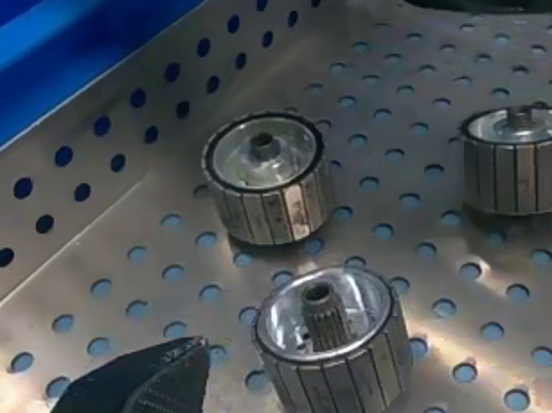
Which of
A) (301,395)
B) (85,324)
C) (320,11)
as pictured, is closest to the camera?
(301,395)

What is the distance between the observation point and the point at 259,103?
312 millimetres

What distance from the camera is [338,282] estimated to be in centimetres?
20.6

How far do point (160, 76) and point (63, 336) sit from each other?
10.2cm

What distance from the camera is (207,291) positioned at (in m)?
0.25

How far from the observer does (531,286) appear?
0.22 metres

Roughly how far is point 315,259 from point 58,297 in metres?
0.09

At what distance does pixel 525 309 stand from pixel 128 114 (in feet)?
0.52

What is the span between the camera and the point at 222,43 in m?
0.30

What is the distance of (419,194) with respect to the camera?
0.26 m

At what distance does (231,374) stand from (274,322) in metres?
0.03

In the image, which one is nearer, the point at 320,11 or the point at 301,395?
the point at 301,395

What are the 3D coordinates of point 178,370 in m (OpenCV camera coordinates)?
(-0.012, 0.021, 0.091)

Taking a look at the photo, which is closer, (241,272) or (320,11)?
(241,272)

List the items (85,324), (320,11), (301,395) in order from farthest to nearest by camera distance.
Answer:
1. (320,11)
2. (85,324)
3. (301,395)

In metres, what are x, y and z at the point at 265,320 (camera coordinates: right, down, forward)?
(-0.003, 0.032, 0.199)

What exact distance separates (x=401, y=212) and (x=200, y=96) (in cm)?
9.8

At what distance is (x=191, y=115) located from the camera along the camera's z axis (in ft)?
0.98

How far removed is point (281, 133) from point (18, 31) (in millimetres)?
89

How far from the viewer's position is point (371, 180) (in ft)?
0.89

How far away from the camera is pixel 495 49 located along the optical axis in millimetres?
314

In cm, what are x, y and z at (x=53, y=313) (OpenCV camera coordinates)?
(-7.4, 3.7, 24.8)
